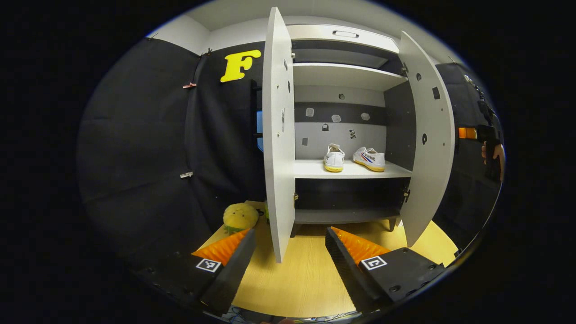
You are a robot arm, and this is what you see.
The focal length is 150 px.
Question: Compute the depth of point (227, 172) in camera coordinates.
Answer: 898 millimeters

Question: At what distance from the camera does point (176, 233) appear?
Answer: 627 millimeters

Question: Distance, point (227, 172) to point (391, 153)?
Answer: 985 millimeters

Question: Distance, point (176, 233) to point (227, 173)?
Answer: 632 millimeters

Question: What distance is point (227, 110) from the camera at?
Answer: 814 millimeters

Question: Where along the depth axis is point (391, 153), counting from the camera?
Answer: 594 millimeters

